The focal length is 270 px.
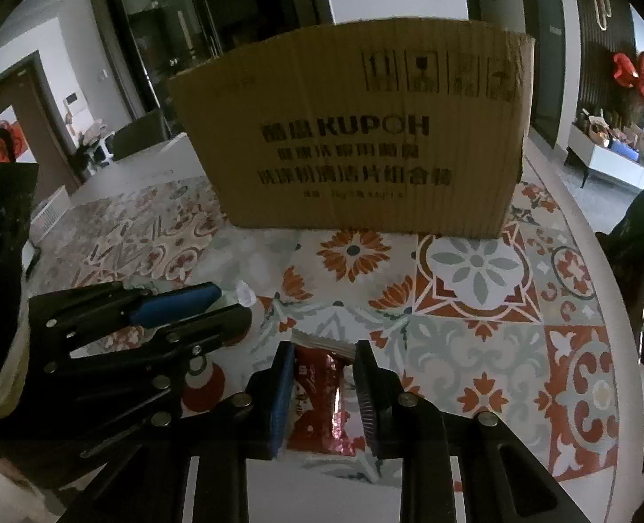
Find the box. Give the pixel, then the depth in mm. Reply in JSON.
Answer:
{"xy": [364, 148], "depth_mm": 153}

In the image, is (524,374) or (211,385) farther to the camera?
(211,385)

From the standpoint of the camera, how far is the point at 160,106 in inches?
58.28

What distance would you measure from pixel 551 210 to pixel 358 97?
0.21 metres

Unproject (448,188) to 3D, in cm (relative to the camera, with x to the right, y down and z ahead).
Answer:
(8.1, -4.8, 15.6)

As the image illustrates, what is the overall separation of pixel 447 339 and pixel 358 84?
0.487 feet

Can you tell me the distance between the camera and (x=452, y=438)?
0.06m

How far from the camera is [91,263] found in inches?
11.42

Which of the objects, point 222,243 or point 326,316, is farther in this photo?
point 222,243

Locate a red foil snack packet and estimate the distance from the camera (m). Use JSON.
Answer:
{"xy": [320, 395], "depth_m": 0.102}

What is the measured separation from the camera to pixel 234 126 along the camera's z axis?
0.16 meters

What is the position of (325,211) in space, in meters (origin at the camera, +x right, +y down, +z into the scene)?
(0.003, -0.038, 0.203)

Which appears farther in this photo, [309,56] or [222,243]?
[222,243]

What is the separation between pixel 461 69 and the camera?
0.10 m

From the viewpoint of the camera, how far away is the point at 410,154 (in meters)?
0.15

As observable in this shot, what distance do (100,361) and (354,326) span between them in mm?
134

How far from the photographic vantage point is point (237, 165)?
0.19 m

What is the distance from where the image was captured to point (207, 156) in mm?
185

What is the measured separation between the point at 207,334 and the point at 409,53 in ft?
0.56
